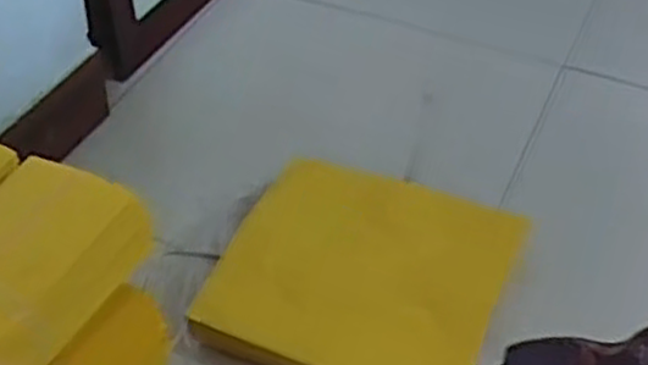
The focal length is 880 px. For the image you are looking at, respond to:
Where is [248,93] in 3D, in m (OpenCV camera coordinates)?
(-0.129, -0.152, 1.494)

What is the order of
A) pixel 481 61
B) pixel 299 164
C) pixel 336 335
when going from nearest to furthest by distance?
pixel 336 335 → pixel 299 164 → pixel 481 61

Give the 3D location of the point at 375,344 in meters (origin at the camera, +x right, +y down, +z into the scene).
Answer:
(0.056, 0.181, 0.993)

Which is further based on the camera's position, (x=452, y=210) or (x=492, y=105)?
(x=492, y=105)

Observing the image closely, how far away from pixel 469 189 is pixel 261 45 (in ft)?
1.45

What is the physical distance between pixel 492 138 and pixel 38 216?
0.90 meters

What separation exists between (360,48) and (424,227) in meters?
0.52

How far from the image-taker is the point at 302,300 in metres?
1.01

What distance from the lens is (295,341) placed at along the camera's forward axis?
0.99 meters

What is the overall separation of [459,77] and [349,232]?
0.52 m

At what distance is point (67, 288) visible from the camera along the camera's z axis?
738mm

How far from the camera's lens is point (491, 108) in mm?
1462

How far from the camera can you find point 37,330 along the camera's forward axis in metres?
0.73

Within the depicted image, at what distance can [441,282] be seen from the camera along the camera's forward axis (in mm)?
1009

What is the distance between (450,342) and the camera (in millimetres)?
992

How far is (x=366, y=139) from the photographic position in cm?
152.9

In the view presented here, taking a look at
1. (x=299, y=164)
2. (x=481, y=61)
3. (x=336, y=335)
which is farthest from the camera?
(x=481, y=61)

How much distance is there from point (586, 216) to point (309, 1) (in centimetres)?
60.0

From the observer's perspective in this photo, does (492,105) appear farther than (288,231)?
Yes

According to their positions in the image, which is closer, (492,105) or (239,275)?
(239,275)

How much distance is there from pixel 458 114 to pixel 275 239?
58.2 cm

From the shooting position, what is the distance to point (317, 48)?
148.4 cm

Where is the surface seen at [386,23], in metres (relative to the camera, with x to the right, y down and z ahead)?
(0.101, -0.259, 1.443)
